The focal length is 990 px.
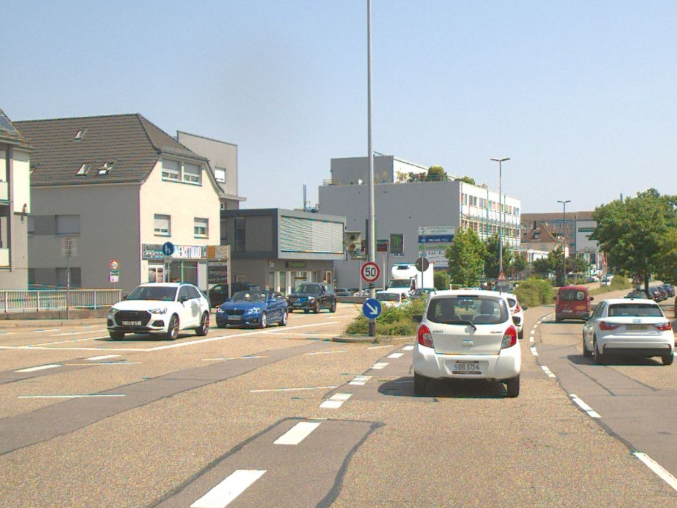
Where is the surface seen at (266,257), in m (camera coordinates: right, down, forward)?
(-5.54, 0.25, 77.75)

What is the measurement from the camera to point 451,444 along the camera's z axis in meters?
9.99

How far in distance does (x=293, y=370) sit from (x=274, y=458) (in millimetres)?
9700

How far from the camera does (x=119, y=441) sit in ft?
33.1

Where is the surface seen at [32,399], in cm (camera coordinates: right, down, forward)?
(-414, 189, 1376)

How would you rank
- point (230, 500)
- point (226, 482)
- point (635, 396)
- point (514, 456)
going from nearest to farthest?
1. point (230, 500)
2. point (226, 482)
3. point (514, 456)
4. point (635, 396)

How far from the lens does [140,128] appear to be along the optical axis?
67.5m

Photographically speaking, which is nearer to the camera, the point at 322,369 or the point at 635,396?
the point at 635,396

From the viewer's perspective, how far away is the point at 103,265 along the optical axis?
2509 inches

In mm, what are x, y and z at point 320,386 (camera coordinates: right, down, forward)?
(-284, 2020, 15873)

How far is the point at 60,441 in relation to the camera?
398 inches

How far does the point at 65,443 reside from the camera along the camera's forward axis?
9954 mm

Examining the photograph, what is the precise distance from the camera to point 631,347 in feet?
67.0

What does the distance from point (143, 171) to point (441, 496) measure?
58120 mm

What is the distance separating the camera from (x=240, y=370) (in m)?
18.8

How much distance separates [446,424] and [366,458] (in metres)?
2.75

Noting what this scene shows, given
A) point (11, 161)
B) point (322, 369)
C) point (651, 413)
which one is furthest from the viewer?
point (11, 161)

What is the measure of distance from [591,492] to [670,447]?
2.58 metres

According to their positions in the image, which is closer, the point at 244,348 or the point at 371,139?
the point at 244,348

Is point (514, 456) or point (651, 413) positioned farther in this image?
point (651, 413)

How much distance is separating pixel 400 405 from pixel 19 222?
143 ft

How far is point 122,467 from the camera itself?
28.2ft

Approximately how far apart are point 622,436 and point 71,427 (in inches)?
237
